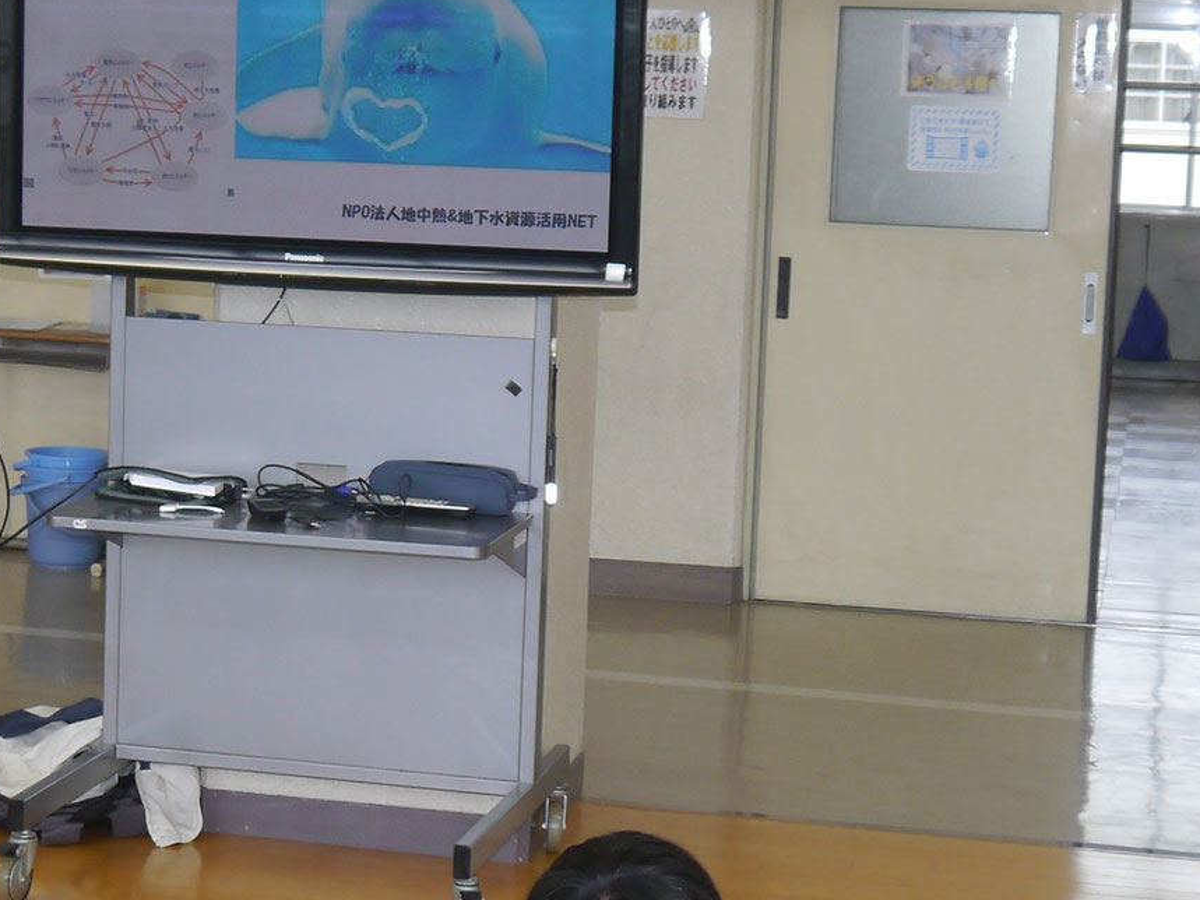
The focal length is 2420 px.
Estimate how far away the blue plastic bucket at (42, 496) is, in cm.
723.8
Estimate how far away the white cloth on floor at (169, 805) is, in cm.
485.2
